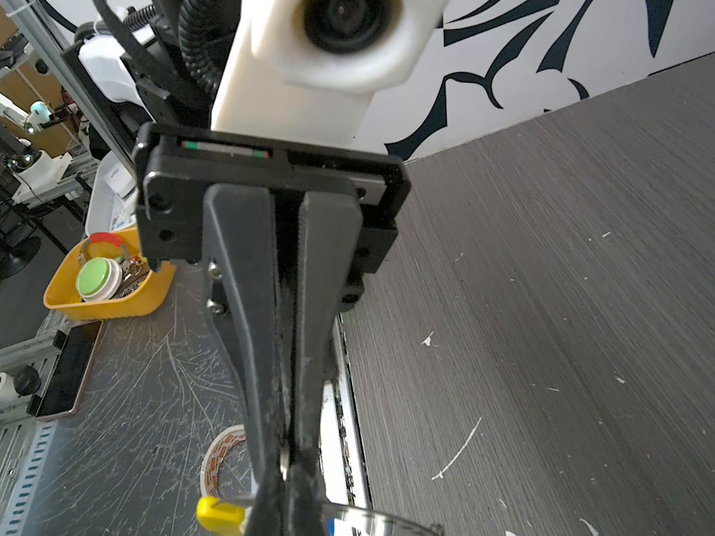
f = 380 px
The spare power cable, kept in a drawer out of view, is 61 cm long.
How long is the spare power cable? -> The spare power cable is 61 cm long.
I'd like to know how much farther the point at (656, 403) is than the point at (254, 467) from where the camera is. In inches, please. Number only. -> 11.8
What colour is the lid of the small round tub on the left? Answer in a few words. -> Light green.
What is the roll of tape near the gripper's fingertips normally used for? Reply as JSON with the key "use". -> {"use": "sticking or sealing things together"}
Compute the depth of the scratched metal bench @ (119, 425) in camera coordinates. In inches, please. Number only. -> 18.9
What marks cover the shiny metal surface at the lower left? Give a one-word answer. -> Scratches
